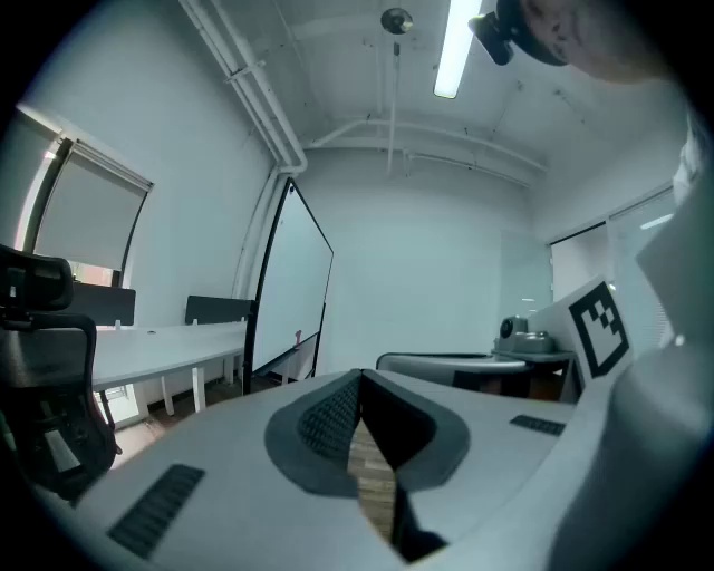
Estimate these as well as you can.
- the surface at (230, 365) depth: 1.460 metres.
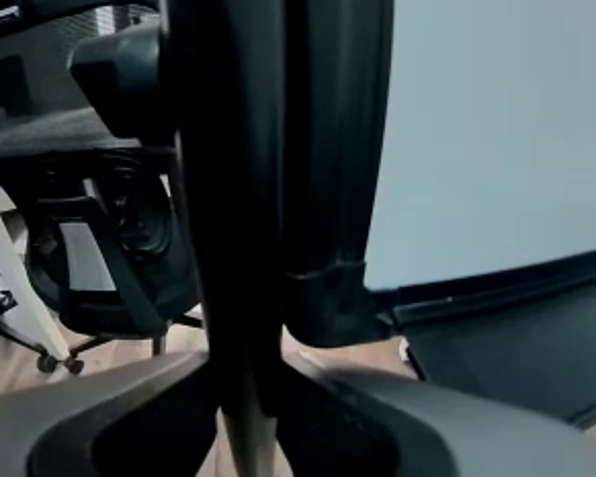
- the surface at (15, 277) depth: 0.658 metres.
